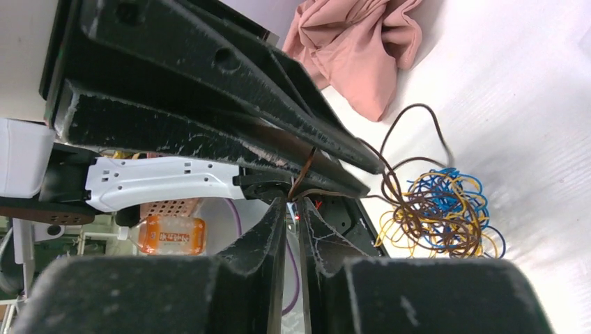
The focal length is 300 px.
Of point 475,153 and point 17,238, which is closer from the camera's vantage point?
point 475,153

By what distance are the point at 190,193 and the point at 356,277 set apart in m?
0.39

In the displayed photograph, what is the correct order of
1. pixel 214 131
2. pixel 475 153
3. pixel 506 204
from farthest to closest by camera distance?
pixel 475 153 > pixel 506 204 > pixel 214 131

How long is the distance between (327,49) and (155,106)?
1.343 feet

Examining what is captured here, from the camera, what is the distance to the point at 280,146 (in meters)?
0.13

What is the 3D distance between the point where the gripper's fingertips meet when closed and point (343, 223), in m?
0.30

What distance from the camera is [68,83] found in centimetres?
9.6

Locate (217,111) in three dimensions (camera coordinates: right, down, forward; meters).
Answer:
(-0.030, -0.023, 0.120)

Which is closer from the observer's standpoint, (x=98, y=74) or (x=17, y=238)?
(x=98, y=74)

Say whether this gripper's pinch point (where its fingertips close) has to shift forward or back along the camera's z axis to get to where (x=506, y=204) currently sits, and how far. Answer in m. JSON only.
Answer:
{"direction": "forward", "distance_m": 0.136}

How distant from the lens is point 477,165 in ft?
1.02

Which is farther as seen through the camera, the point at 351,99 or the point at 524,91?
the point at 351,99

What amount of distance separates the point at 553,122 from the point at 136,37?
0.33 metres

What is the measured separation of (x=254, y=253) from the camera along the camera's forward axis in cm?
7.9

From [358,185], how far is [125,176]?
350mm

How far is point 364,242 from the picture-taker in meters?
0.40

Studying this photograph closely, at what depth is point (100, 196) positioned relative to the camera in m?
0.37

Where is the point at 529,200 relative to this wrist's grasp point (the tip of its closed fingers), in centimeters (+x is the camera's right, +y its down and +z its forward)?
(21.6, 1.3, 12.3)

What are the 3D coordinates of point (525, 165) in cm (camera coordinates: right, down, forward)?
(21.7, -0.3, 27.9)

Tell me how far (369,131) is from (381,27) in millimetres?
143

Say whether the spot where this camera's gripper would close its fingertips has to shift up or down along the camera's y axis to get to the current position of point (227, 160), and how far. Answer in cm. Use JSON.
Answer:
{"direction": "up", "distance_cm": 2.0}

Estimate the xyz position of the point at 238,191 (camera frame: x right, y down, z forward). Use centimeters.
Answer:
(-7.2, 3.1, 39.1)

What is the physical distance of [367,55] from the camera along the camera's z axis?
385mm

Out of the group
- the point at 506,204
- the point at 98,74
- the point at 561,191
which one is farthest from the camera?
the point at 506,204

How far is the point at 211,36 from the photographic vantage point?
0.342 feet

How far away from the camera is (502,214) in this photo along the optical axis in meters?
0.29

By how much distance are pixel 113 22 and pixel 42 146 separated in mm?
253
